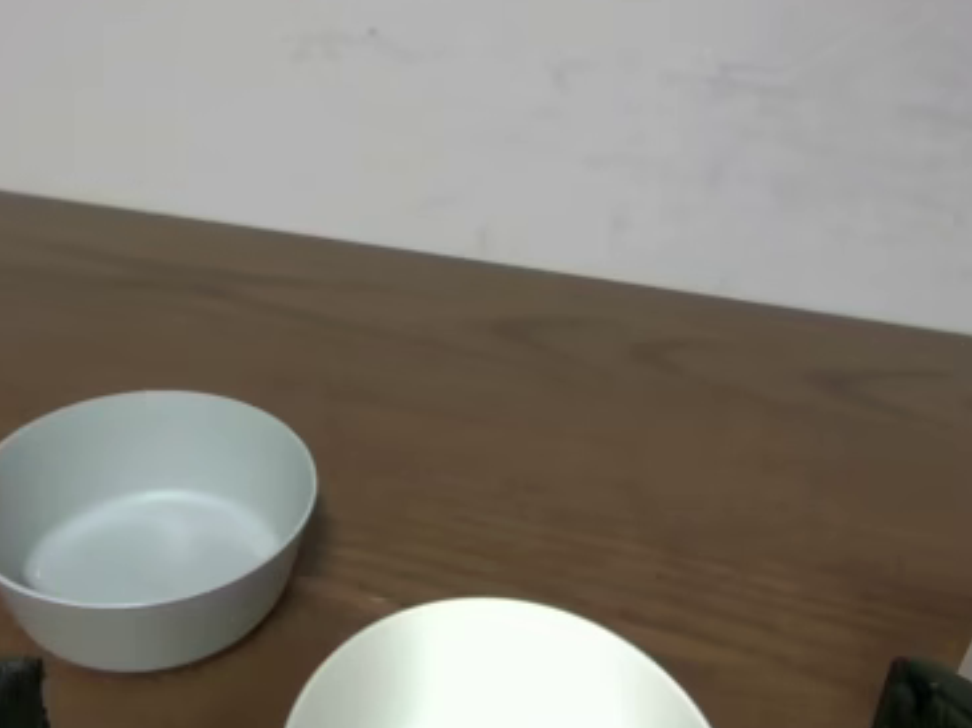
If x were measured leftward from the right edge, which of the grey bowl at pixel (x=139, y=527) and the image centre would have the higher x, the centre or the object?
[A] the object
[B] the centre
A

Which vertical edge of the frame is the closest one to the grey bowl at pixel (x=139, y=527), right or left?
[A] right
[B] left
B

